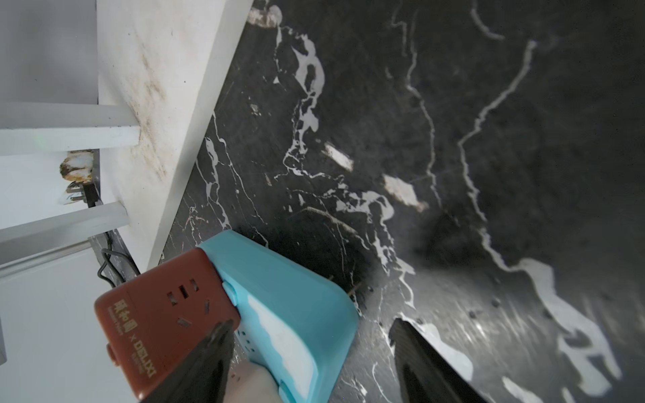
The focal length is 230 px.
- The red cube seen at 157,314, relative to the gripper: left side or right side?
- left
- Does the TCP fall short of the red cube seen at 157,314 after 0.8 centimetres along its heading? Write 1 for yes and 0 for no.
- 1
